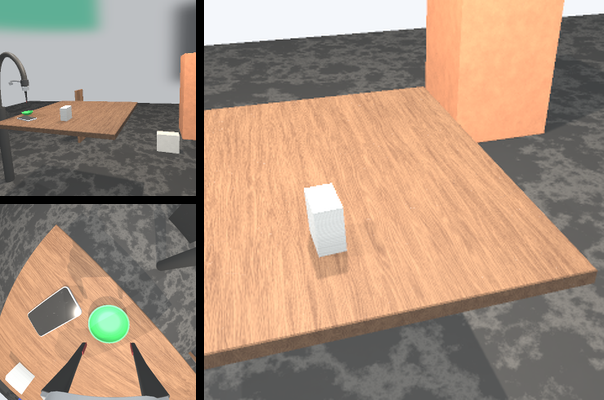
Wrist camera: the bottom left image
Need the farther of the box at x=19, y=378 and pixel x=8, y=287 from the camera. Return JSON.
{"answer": "pixel x=8, y=287"}
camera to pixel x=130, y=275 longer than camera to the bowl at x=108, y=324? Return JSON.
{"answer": true}
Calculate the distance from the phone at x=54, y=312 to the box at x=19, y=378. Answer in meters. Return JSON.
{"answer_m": 0.306}
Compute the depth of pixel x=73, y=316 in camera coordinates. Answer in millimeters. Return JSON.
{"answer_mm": 260}
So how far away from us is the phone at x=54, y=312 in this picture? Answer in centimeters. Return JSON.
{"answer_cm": 26.5}
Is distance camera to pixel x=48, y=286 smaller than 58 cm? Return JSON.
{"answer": true}
